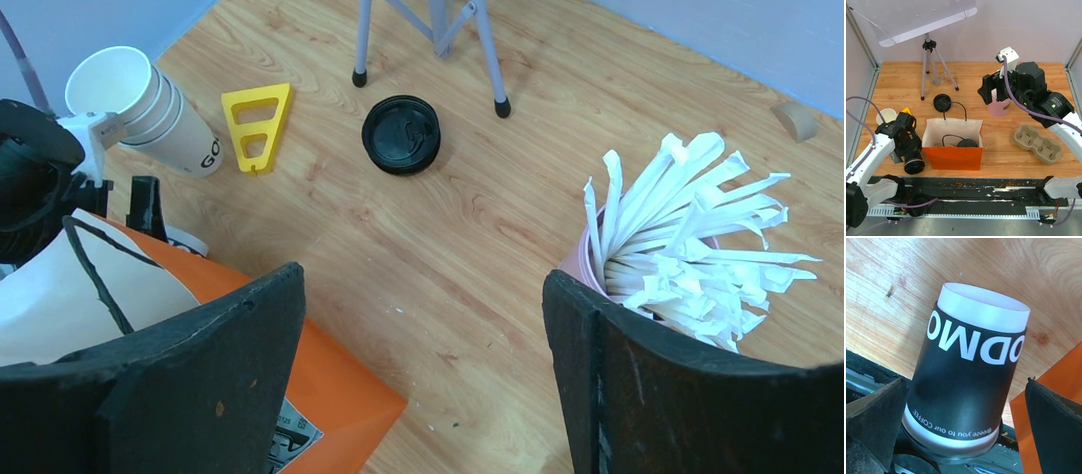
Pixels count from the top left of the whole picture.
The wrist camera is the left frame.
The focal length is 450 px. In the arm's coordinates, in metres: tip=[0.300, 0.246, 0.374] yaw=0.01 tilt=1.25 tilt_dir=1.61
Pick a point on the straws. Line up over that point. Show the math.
Straws: pixel (683, 223)
Spot straight below the gripper: (461, 358)
Error right in the picture ≈ 0.166 m
Error up in the picture ≈ 0.077 m
Picture right, in the arm's axes = (cos(yaw), sin(yaw)) = (cos(0.01), sin(0.01)) = (1.000, 0.010)
Picture up, in the arm's axes = (-sin(yaw), cos(yaw)) = (-0.010, 1.000)
Move = error right * picture right + error up * picture up = 0.166 * (1.000, 0.010) + 0.077 * (-0.010, 1.000) = (0.165, 0.079) m
New position = tip + move = (0.300, 0.246) + (0.165, 0.079) = (0.465, 0.325) m
Length of the move = sqrt(0.165^2 + 0.079^2) = 0.183 m
Lined up before moving (within 0.02 m)? 0.183 >= 0.02, so no
